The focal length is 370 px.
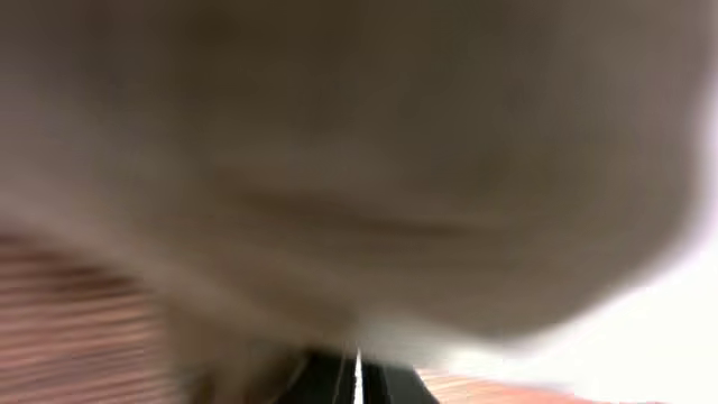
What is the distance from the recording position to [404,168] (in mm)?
88

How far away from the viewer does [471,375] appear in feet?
0.40

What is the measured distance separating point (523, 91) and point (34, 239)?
0.11m

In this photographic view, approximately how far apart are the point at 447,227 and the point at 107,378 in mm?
96

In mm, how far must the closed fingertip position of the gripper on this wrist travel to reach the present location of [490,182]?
53

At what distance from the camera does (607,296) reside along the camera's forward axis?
4.71 inches

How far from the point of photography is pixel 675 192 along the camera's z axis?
0.11 metres

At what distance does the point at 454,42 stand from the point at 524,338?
95mm

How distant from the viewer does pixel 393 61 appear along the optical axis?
7.8cm

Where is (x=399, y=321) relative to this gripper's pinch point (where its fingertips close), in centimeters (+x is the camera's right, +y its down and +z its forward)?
(1.2, 0.0, 1.0)

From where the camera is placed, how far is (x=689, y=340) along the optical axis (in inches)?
5.32

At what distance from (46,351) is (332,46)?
0.315ft

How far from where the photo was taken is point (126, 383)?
94mm

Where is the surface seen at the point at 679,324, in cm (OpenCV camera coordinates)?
(11.6, 4.4, 13.1)

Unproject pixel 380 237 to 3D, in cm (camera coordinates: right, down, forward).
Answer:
(0.5, 0.9, 9.3)

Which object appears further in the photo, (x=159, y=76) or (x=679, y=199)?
(x=679, y=199)

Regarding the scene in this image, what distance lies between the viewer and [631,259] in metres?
0.12

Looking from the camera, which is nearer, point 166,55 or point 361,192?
point 166,55

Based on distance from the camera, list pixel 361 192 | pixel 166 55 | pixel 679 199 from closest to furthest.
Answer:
pixel 166 55 < pixel 361 192 < pixel 679 199

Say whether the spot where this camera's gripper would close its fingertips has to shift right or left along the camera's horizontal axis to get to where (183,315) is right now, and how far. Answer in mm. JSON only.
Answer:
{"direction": "left", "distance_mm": 42}

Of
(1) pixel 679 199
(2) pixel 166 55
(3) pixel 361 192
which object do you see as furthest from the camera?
(1) pixel 679 199

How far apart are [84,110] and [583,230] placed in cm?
12.7

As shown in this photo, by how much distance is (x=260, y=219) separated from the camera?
8.4 cm

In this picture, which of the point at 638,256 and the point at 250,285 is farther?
the point at 638,256

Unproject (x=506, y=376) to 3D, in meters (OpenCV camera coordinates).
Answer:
(0.051, 0.060, 0.126)

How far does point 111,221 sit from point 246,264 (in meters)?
0.03

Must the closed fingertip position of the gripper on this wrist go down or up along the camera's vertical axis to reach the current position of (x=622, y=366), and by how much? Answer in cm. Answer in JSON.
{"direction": "down", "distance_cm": 2.8}
